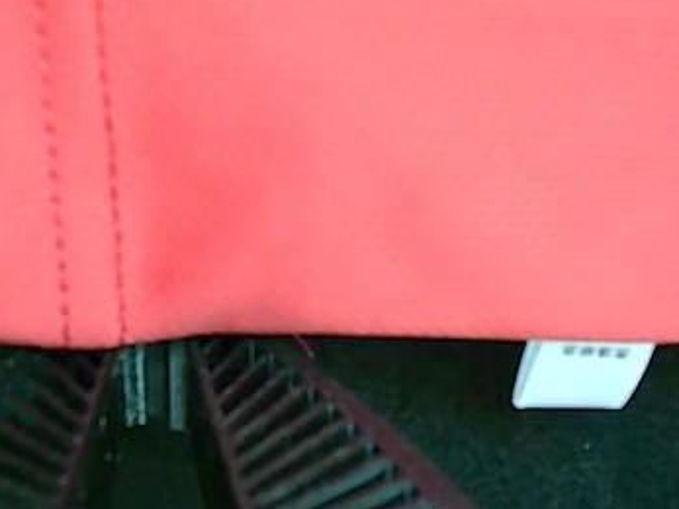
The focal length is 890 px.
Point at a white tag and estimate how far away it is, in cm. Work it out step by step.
Position in the image: (562, 374)
Opposite edges: (517, 374), (642, 374)
Apparent size = 642 - 517 = 125 px
Actual size: about 1.6 cm
Depth = focal length * actual size / apparent size = 890 * 1.6 / 125 = 11.4 cm
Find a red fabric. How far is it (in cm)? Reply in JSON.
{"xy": [359, 18], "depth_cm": 10.4}
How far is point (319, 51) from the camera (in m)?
0.104
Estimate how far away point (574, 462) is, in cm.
12.6
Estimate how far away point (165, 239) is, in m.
0.103
